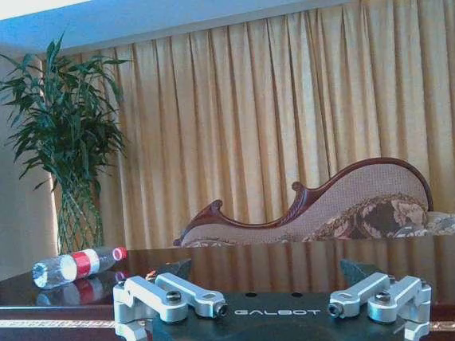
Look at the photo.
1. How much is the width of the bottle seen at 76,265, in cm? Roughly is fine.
6 cm
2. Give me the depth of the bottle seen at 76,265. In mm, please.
675 mm
